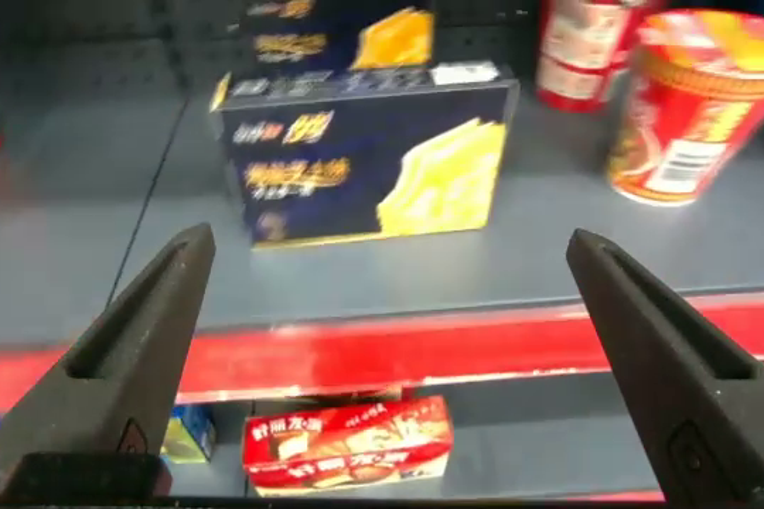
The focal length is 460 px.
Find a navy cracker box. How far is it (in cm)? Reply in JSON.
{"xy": [361, 149], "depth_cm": 28.3}
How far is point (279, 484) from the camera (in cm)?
56.0
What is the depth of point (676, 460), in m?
0.080
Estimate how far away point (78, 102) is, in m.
0.461
